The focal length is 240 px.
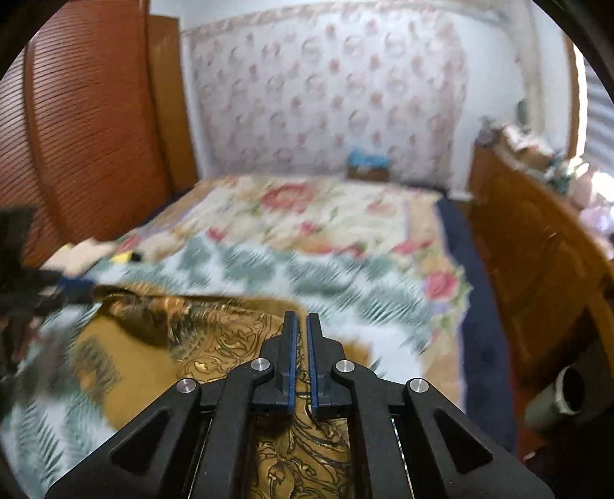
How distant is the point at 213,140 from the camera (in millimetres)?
1955

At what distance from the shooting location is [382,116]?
1.546m

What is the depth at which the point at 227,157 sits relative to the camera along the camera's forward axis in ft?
6.674

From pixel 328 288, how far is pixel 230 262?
11.74 inches

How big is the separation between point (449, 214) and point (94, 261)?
1.264 m

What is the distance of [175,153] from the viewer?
1.706 m

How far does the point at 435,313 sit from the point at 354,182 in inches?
35.70

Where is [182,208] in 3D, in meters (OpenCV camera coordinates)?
(-0.603, -0.201, 1.045)

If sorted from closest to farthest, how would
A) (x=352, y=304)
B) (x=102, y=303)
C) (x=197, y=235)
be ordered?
(x=102, y=303) < (x=352, y=304) < (x=197, y=235)

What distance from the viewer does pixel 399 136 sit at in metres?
1.590

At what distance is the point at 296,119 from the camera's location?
1718 millimetres

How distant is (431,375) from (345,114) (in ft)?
5.831

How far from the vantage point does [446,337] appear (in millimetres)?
469

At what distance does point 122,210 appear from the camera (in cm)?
91.4

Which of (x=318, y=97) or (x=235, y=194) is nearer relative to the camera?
(x=235, y=194)

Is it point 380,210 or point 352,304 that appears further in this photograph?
point 380,210

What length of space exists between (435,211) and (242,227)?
860 mm

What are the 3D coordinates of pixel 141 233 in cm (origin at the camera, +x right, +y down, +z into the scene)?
(-69.4, -7.2, 83.2)

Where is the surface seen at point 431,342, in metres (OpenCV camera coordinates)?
(0.288, 0.212, 0.465)

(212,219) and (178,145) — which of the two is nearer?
(212,219)

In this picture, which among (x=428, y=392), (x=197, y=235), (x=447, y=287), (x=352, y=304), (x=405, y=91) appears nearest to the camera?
(x=428, y=392)

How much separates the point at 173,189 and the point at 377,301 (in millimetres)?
1313

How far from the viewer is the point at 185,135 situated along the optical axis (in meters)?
1.785
